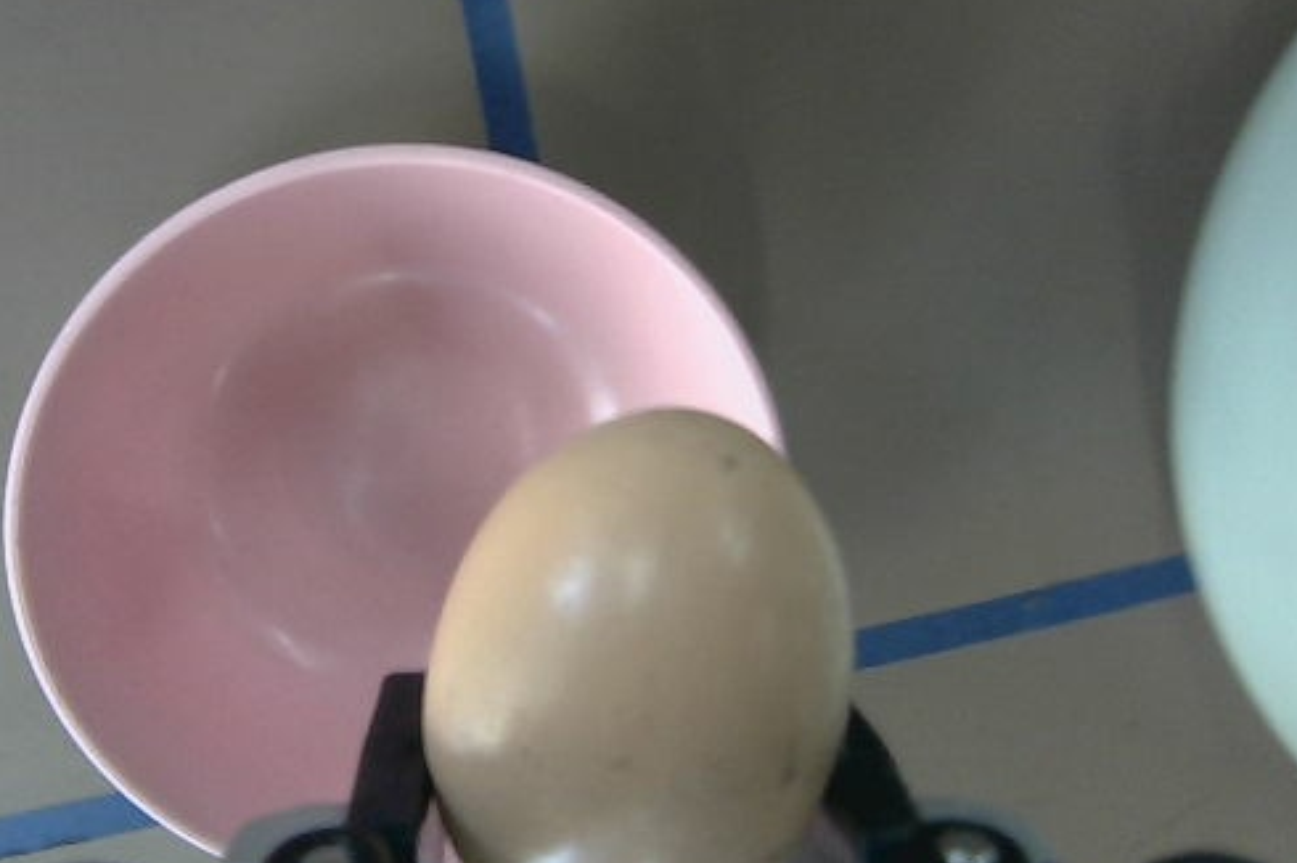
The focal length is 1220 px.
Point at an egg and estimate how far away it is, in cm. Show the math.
Position in the image: (644, 647)
Endpoints: (430, 673), (850, 673)
Span in the image = 850 - 430 = 420 px
Real span ~ 4.3 cm
Depth = focal length * real span / span in the image = 1220 * 4.3 / 420 = 12.5 cm
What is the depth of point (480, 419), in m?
0.236
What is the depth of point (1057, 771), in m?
0.269
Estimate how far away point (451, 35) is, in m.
0.233
